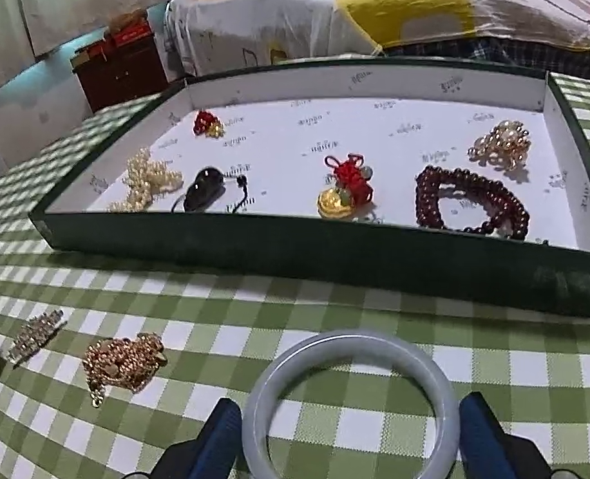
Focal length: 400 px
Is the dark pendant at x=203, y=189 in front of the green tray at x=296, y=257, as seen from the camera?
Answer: nope
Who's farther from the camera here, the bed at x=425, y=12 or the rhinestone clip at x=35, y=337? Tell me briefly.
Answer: The bed is deeper.
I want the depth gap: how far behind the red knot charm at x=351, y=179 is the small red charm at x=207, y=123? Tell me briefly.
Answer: 120 mm farther.
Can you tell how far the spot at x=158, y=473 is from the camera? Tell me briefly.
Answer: It's about 76 mm away.
